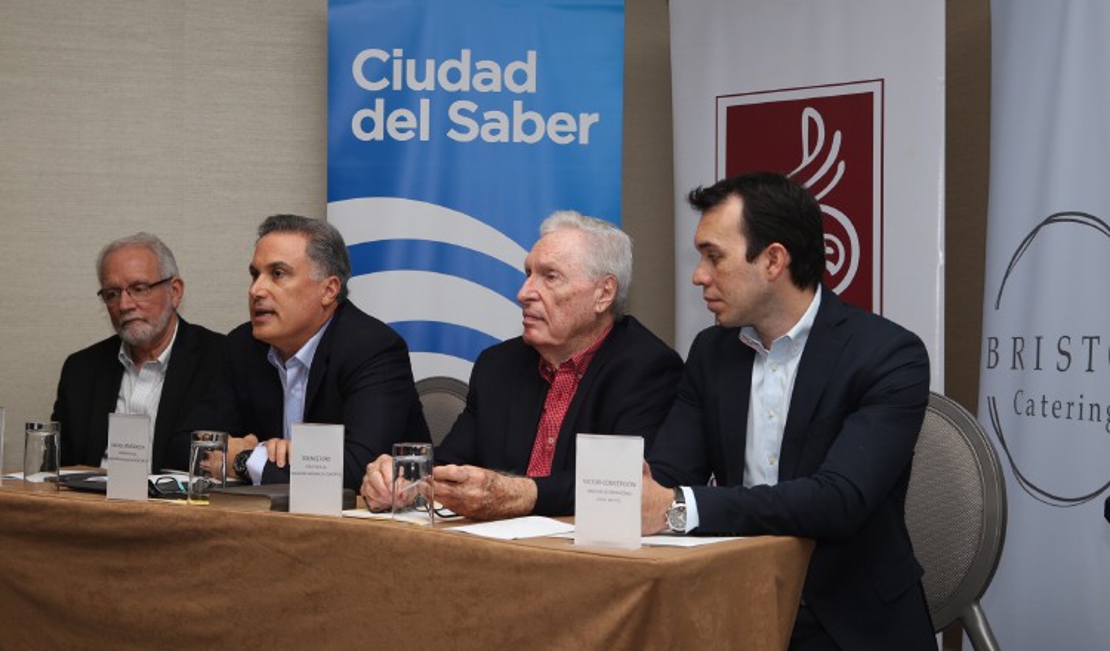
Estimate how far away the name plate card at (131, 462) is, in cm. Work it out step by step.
Edges: (130, 414), (126, 500)
Real span ≈ 17.2 cm
Apparent span = sqrt((130 - 126)^2 + (500 - 414)^2) = 86 px
Focal length ≈ 1200 px
Distance = focal length * real span / apparent span = 1200 * 17.2 / 86 = 240.0 cm
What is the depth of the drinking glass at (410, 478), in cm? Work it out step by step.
Edges: (428, 443), (428, 522)
Real span ≈ 14.5 cm
Apparent span = 522 - 443 = 79 px
Distance = focal length * real span / apparent span = 1200 * 14.5 / 79 = 220.3 cm
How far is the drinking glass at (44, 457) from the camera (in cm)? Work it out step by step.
Edges: (43, 422), (41, 482)
Real span ≈ 13.9 cm
Apparent span = sqrt((43 - 41)^2 + (482 - 422)^2) = 60 px
Distance = focal length * real span / apparent span = 1200 * 13.9 / 60 = 278.0 cm
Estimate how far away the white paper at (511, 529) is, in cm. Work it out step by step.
Edges: (448, 527), (574, 528)
Real span ≈ 21.2 cm
Apparent span = sqrt((574 - 448)^2 + (528 - 527)^2) = 126 px
Distance = focal length * real span / apparent span = 1200 * 21.2 / 126 = 201.9 cm
